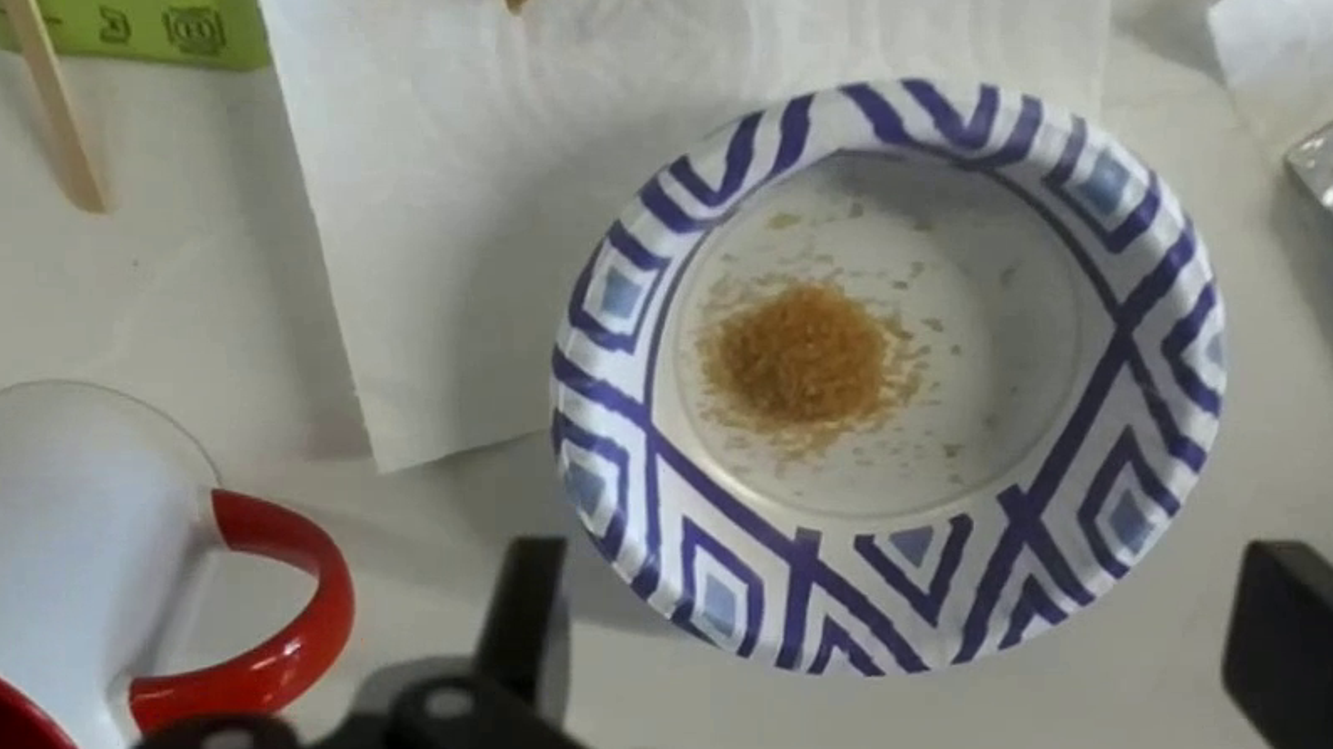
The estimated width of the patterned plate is 15 centimetres.
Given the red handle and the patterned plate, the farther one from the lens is the patterned plate.
